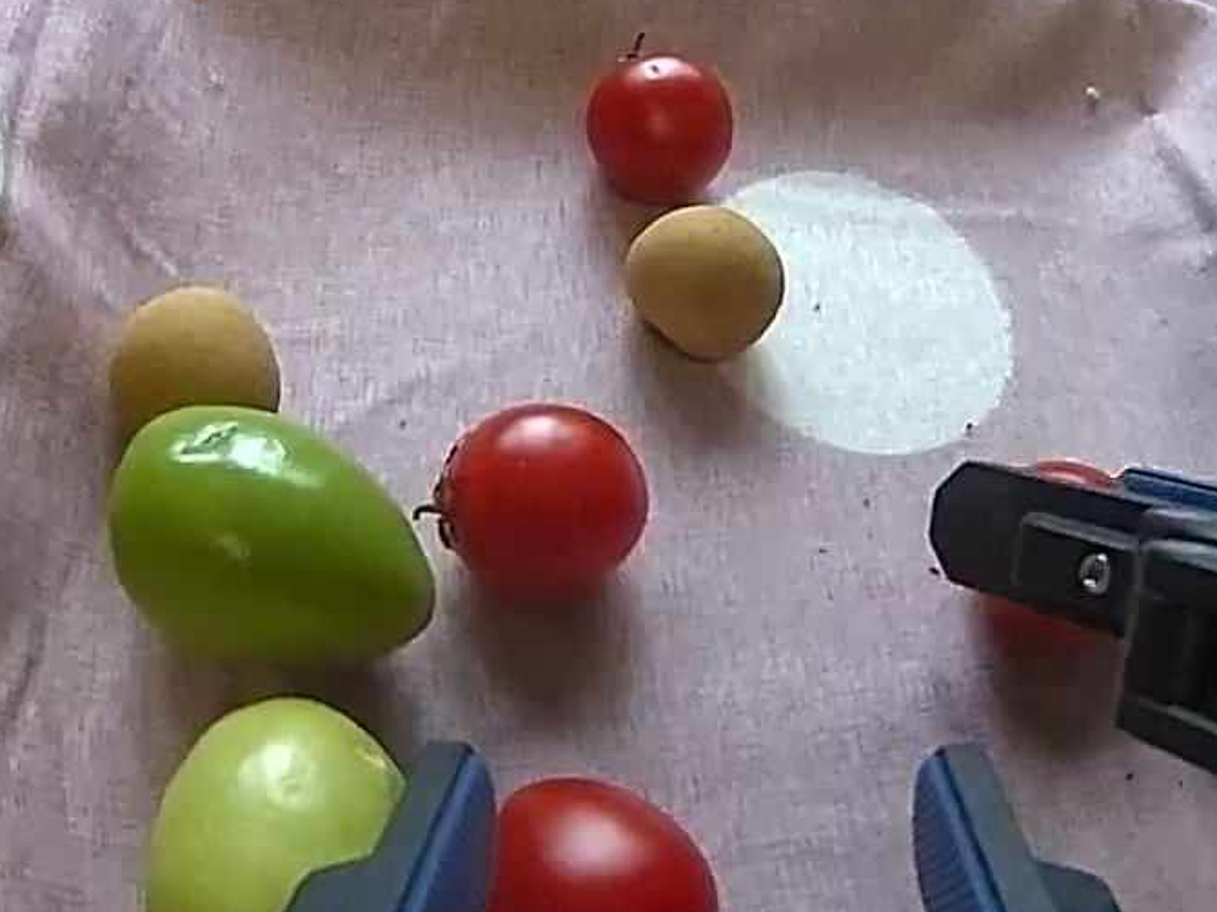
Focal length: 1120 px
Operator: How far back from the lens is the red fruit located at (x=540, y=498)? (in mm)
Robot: 149 millimetres.
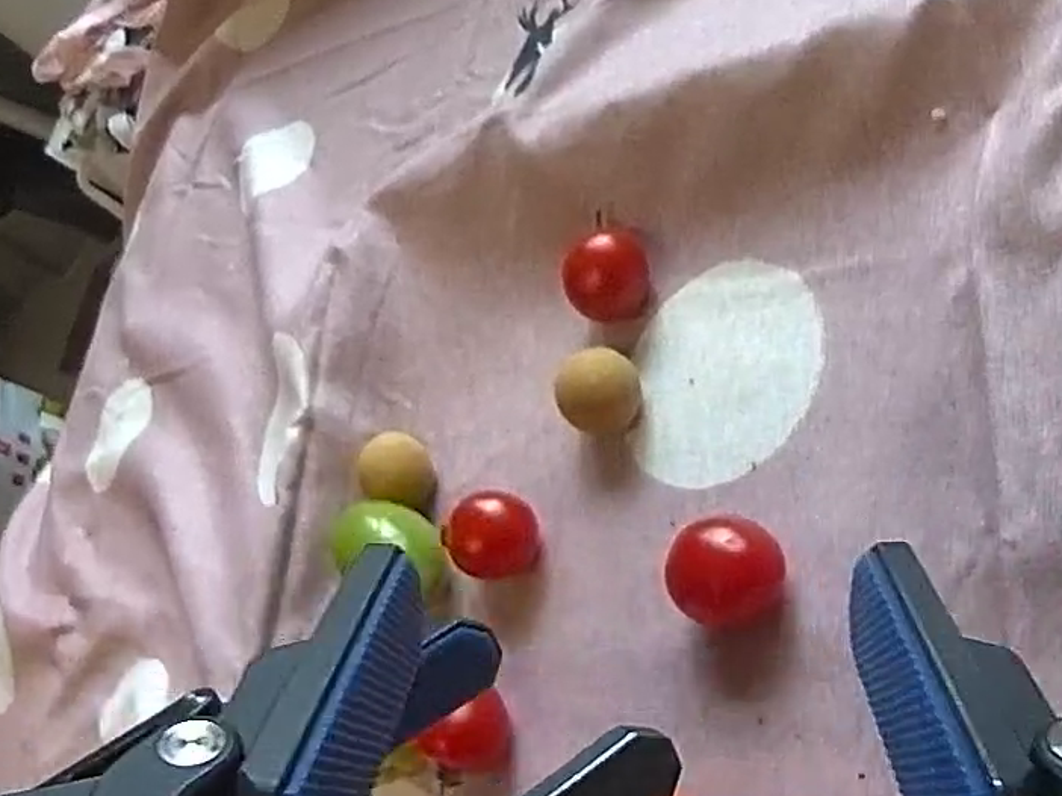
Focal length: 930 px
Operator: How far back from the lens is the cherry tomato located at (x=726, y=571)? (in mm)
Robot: 215 millimetres.
